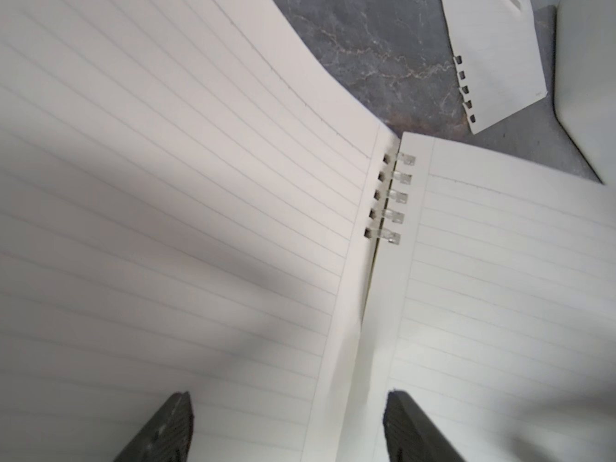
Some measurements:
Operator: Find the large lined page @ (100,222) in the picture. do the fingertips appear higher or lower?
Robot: lower
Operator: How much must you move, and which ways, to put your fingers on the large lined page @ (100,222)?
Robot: left 2.0 in, up 2.1 in, forward 0.7 in
